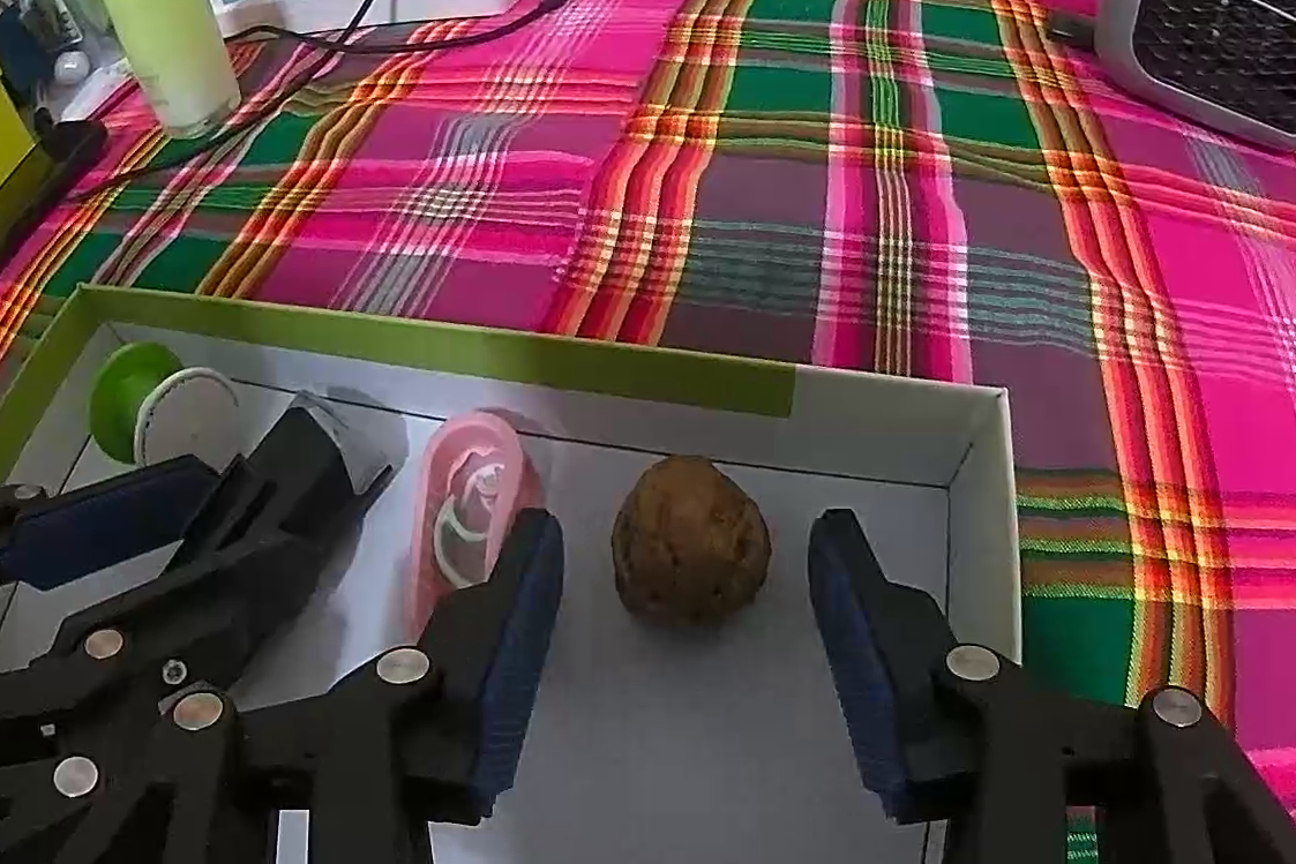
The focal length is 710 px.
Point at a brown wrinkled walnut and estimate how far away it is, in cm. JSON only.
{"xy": [694, 547], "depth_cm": 11.0}
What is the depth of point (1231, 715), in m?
0.098
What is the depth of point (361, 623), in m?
0.128
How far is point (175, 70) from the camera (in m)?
0.240
